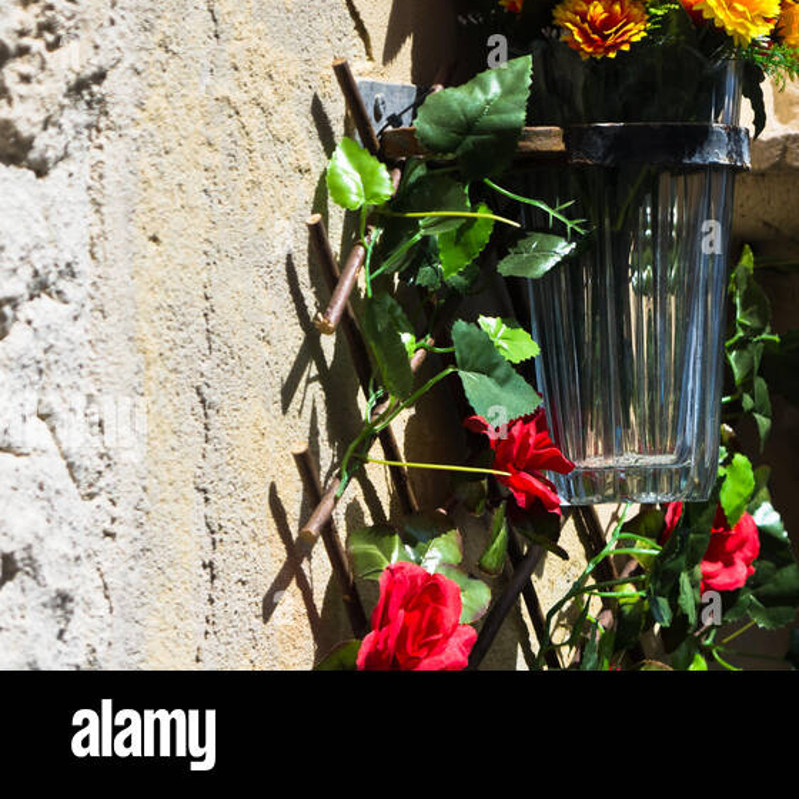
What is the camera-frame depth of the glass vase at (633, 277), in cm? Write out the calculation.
Edge pixels: (644, 59), (600, 503)
Physical span parallel to the image plane: about 25.3 cm
Span in the image = sqrt((644 - 600)^2 + (503 - 59)^2) = 446 px
Focal length: about 6390 px
Depth = focal length * physical span / span in the image = 6390 * 25.3 / 446 = 362.5 cm
